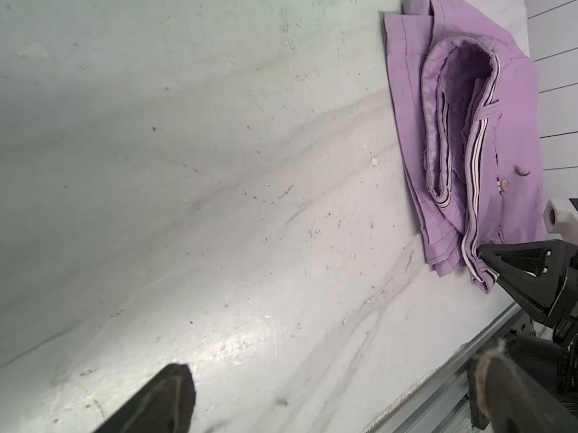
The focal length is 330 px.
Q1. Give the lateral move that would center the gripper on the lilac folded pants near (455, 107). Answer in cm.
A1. 13.6 cm to the right, roughly.

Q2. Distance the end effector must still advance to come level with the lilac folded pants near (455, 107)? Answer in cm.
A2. 26.6 cm forward.

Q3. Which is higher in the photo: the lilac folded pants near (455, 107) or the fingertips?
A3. The lilac folded pants near (455, 107) is higher in the photo.

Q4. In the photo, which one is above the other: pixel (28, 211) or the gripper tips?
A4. In the photo, pixel (28, 211) is above the gripper tips.

